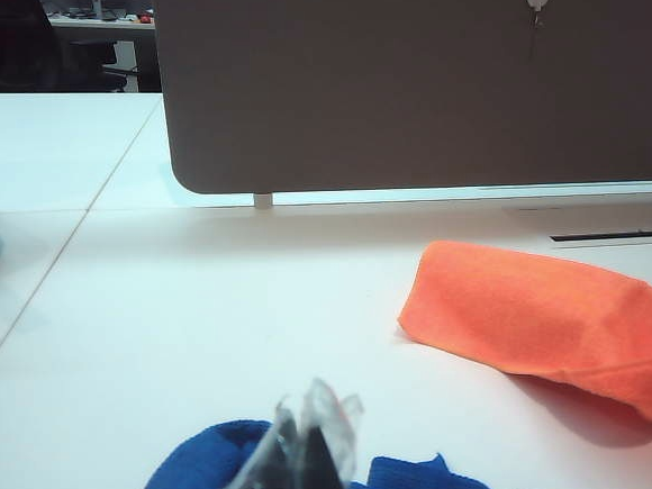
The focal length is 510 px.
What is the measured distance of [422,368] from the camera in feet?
1.22

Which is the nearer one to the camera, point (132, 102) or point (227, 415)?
point (227, 415)

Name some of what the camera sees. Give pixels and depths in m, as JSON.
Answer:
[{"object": "hump", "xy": [542, 320], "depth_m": 0.338}]

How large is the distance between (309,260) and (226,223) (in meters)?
0.13

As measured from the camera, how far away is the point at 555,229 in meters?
0.59

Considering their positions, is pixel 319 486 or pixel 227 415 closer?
pixel 319 486

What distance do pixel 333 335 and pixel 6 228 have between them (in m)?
0.39

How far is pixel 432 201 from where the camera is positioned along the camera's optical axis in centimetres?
66.8

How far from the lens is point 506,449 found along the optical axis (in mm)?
306

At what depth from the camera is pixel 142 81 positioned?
12.100 ft

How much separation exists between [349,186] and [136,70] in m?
3.52

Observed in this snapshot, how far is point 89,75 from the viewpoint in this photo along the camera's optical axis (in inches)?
123.13

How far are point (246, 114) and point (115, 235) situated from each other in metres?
0.19

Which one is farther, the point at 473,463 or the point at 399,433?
the point at 399,433

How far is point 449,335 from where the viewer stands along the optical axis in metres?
0.39

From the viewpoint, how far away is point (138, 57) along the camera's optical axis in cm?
363.2

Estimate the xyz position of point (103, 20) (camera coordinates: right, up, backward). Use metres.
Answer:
(-1.462, 1.478, -3.435)

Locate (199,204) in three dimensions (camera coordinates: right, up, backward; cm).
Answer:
(-15.6, 5.0, -63.9)
